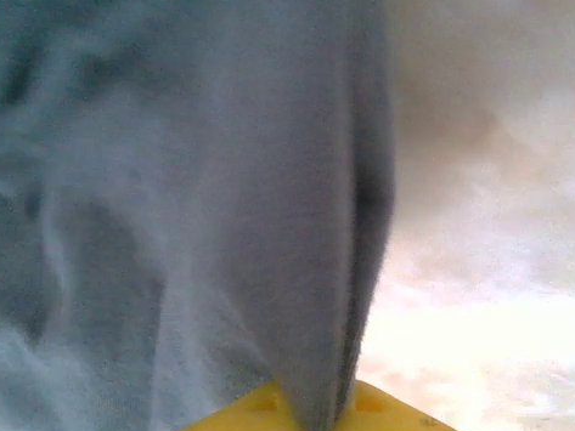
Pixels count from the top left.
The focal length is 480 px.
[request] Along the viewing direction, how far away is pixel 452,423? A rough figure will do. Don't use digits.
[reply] sixteen centimetres
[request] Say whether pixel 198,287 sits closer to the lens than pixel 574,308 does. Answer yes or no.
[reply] no
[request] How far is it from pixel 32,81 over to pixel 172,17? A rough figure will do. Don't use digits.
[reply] six centimetres
